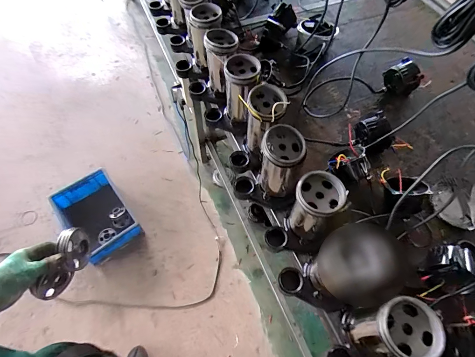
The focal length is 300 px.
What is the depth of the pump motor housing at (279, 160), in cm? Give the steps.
Endpoints: (285, 124), (278, 196)
Real size: about 17.0 cm
Size in the image = sqrt((285 - 278)^2 + (196 - 124)^2) = 72 px
Distance = focal length * real size / size in the image = 300 * 17.0 / 72 = 70.8 cm
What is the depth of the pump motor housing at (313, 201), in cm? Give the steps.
Endpoints: (286, 228), (339, 178)
Real size: about 15.4 cm
Size in the image = sqrt((339 - 286)^2 + (228 - 178)^2) = 73 px
Distance = focal length * real size / size in the image = 300 * 15.4 / 73 = 63.3 cm
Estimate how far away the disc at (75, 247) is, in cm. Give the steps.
Endpoints: (73, 227), (73, 272)
Real size: about 9.5 cm
Size in the image = 272 - 227 = 45 px
Distance = focal length * real size / size in the image = 300 * 9.5 / 45 = 63.3 cm
